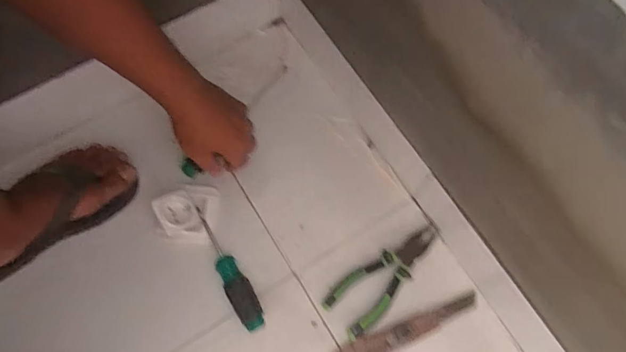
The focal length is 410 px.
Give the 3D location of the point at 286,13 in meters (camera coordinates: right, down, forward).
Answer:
(-0.042, -0.258, 0.648)

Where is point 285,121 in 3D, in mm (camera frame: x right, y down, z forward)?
(-40, -80, 597)

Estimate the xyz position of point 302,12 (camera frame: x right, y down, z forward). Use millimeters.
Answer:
(-17, -260, 649)

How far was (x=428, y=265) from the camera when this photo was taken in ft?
1.747

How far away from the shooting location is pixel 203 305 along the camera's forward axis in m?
0.528

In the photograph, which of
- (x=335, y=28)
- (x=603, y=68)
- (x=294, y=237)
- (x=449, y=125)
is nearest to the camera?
(x=603, y=68)

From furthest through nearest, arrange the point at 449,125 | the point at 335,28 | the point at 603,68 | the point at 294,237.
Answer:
the point at 294,237, the point at 335,28, the point at 449,125, the point at 603,68

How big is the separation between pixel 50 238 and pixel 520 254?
0.571 meters

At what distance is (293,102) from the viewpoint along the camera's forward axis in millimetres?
605

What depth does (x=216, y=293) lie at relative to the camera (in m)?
0.531

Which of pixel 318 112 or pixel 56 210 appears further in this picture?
pixel 318 112

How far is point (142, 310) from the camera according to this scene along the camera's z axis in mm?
531

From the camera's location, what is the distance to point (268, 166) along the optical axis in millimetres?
583

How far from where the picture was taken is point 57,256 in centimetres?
55.1

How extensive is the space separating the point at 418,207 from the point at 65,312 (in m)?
0.484

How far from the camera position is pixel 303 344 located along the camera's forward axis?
19.95 inches

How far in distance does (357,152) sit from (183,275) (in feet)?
0.947

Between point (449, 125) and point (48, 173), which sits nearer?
point (449, 125)

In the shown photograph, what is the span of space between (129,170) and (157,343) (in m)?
0.229

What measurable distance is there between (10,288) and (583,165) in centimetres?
65.1

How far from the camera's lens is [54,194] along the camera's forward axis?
20.19 inches

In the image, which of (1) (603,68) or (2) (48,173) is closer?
(1) (603,68)

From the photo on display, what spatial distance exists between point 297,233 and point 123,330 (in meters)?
0.254
